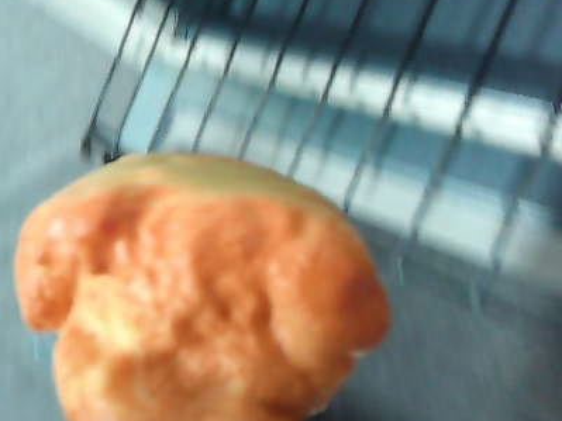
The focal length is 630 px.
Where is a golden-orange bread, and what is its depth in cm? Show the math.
Pixel: (211, 296)
Edge pixels: (34, 211), (318, 407)
Size in the image = sqrt((318 - 34)^2 + (407 - 211)^2) = 345 px
Actual size: about 4.4 cm
Distance = focal length * actual size / size in the image = 630 * 4.4 / 345 = 8.0 cm
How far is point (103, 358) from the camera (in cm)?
7.4
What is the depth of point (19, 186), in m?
0.452
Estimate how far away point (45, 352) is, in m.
0.386
